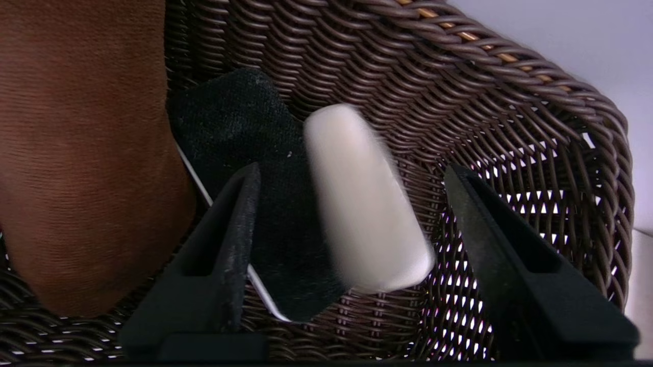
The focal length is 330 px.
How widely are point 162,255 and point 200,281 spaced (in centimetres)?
7.6

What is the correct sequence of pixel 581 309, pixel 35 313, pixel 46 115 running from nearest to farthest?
pixel 581 309 → pixel 46 115 → pixel 35 313

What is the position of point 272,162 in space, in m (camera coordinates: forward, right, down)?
(0.161, -0.025, -0.009)

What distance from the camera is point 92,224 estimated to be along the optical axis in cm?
10.7

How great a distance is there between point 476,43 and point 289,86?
0.315ft

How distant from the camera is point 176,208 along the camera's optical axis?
0.14 metres

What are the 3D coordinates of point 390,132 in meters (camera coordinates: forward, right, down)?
(0.208, 0.042, -0.031)

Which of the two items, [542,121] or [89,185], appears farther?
[542,121]

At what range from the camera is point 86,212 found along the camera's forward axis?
4.08 inches

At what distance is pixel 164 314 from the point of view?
0.07m

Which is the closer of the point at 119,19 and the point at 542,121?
the point at 119,19

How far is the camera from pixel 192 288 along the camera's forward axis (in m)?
0.07

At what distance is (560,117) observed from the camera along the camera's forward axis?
0.15 m

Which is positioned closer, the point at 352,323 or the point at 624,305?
the point at 624,305

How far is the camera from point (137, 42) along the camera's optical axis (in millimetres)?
94

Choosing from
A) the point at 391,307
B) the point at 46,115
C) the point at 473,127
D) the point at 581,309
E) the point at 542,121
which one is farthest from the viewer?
the point at 391,307

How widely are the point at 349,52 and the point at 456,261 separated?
141mm

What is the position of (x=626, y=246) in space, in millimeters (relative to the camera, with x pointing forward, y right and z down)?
(143, 133, 29)

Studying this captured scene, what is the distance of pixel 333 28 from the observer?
0.477 feet

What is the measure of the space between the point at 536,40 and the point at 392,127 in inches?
3.36

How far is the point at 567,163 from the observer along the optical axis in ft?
0.53

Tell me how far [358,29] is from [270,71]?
2.17 inches

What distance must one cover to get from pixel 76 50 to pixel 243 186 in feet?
0.18
